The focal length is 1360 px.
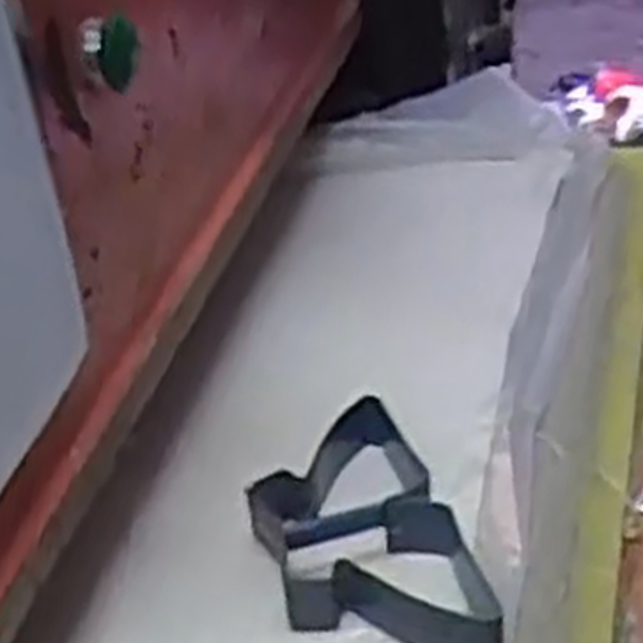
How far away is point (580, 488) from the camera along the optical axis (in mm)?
754

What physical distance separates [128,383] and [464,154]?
0.507 meters

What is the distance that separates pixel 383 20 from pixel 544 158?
8.39 inches

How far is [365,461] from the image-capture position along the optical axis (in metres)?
0.805

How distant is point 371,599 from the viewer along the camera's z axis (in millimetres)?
665

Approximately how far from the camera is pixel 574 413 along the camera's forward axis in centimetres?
80.9

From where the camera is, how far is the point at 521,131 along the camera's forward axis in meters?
1.124

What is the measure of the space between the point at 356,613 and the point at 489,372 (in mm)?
208

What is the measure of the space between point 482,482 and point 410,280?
0.249 metres

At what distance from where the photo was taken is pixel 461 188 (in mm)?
1090

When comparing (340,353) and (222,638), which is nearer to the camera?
(222,638)

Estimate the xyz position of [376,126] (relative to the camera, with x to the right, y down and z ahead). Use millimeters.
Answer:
(44, -159, 1123)

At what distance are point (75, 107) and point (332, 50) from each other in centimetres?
56.9

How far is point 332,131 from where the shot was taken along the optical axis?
1.120 meters

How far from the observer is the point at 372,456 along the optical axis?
2.626 feet

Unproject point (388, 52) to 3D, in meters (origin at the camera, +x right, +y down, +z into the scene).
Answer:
(0.060, -0.244, 1.247)

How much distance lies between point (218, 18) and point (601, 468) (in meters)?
0.362

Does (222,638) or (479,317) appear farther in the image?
(479,317)

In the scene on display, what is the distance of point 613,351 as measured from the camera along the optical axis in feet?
2.862

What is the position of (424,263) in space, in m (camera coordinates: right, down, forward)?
(0.073, -0.042, 0.982)
